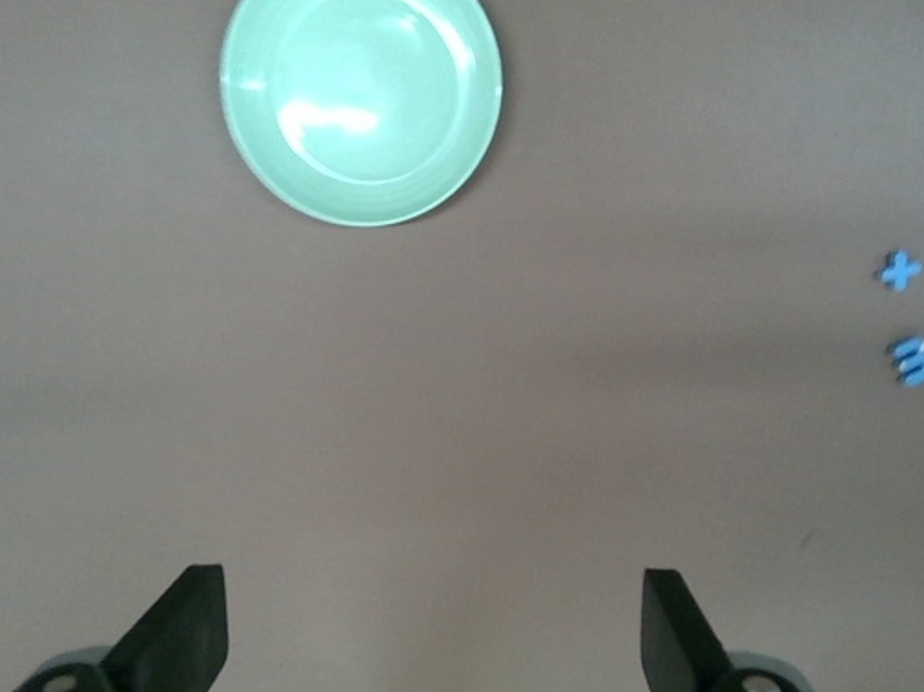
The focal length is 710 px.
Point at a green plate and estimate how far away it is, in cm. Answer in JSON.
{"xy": [365, 82], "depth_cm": 52.3}
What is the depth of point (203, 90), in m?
0.53
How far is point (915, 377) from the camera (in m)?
0.57
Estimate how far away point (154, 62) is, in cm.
52.5
